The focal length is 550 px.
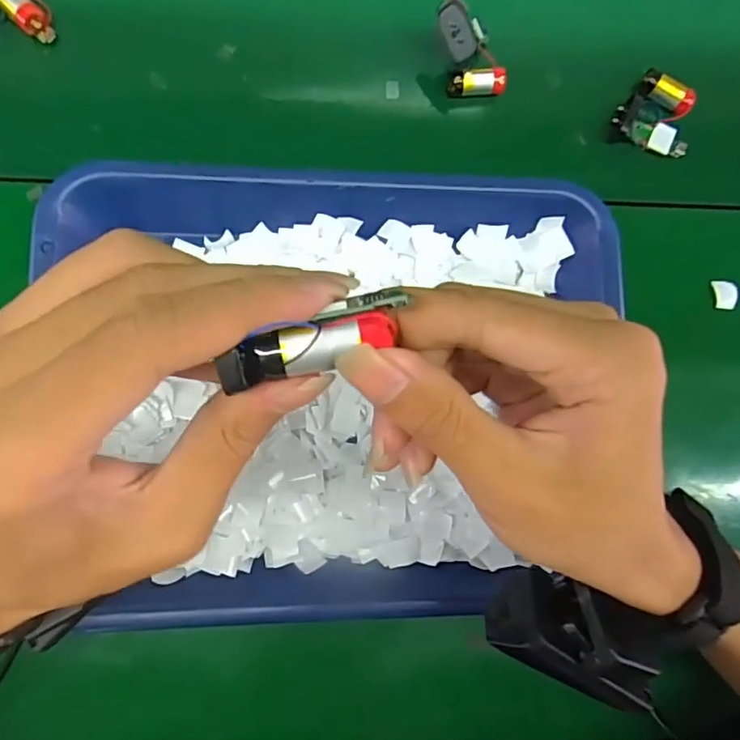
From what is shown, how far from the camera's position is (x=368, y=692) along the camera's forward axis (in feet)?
1.121

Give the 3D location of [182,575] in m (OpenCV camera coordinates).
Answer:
(-0.102, 0.112, 0.301)

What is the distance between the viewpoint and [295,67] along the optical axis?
0.568 meters

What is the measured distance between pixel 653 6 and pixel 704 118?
0.106m

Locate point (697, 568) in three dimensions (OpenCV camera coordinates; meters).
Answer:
(0.113, 0.068, 0.190)

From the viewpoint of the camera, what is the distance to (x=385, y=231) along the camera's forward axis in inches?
13.85

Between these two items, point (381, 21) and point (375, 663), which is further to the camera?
point (381, 21)

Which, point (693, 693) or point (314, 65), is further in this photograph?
point (314, 65)

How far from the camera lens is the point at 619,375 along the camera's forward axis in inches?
5.67

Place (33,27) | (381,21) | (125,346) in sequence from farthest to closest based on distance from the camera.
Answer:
(381,21) → (33,27) → (125,346)

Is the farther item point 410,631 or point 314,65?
point 314,65

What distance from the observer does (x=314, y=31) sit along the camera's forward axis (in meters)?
0.556

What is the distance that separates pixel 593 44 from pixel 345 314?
1.519 feet

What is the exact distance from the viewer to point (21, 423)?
111mm

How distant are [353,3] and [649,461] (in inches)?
21.81

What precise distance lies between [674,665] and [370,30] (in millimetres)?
587

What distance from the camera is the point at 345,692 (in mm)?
343

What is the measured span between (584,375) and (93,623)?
251mm

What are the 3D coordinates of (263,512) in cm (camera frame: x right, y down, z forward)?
(-6.0, 8.0, 30.9)

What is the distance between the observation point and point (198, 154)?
54.1 cm

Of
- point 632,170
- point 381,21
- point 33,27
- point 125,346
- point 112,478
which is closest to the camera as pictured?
point 125,346

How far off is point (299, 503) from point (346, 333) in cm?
19.7

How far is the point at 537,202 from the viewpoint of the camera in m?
0.342
